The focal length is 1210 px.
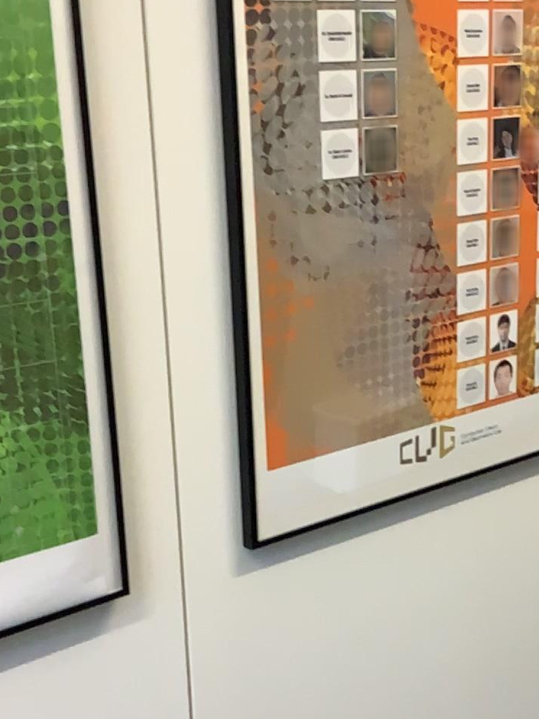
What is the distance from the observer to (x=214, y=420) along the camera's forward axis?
6.23 ft

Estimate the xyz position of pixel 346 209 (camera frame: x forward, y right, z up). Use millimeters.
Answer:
(1951, 123, 241)

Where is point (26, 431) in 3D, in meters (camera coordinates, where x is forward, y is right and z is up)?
(1.68, -0.33, -0.10)

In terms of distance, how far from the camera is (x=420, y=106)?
2007mm

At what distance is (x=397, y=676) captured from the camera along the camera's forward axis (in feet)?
7.41

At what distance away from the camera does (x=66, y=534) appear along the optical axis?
1.75 m

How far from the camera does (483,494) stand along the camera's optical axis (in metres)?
2.29

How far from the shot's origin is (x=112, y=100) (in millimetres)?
1701

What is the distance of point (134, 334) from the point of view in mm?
1784

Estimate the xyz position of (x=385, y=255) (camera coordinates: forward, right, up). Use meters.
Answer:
(2.02, 0.19, 0.17)

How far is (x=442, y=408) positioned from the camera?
85.2 inches

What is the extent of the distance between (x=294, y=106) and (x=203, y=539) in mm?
689

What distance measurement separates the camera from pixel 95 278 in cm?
174
